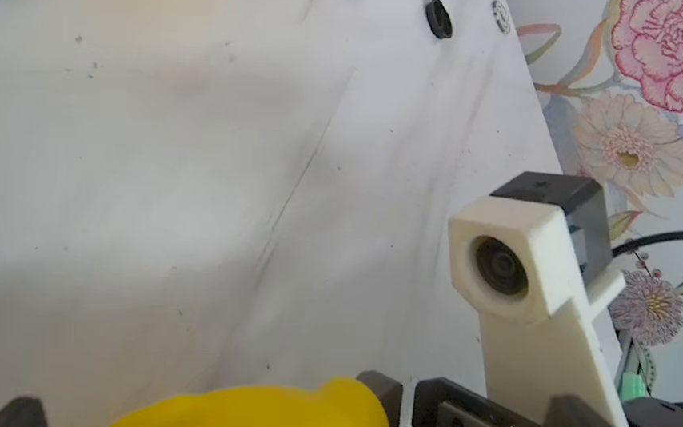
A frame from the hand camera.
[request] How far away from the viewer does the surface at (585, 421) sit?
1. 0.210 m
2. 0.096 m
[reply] 2. 0.096 m
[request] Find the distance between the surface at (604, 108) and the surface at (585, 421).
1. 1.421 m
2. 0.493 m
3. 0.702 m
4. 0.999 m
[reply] 3. 0.702 m
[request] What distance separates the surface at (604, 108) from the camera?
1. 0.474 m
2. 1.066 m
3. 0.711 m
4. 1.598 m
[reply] 3. 0.711 m
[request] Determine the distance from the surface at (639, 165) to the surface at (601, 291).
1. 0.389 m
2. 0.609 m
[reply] 2. 0.609 m
